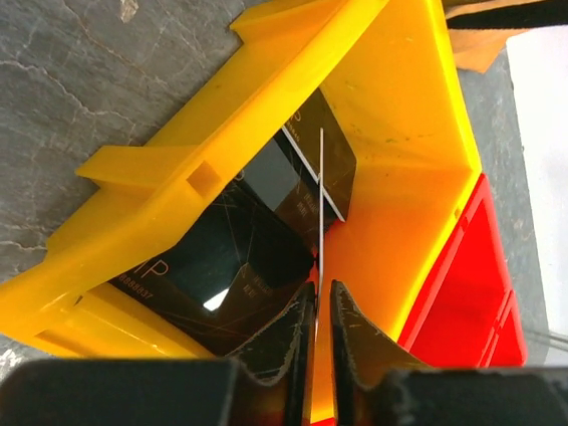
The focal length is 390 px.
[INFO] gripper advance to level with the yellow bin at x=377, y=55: 9.3 cm
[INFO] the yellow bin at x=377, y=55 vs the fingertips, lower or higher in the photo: Higher
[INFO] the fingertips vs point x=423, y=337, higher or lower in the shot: Higher
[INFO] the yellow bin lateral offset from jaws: Right: 2.5 cm
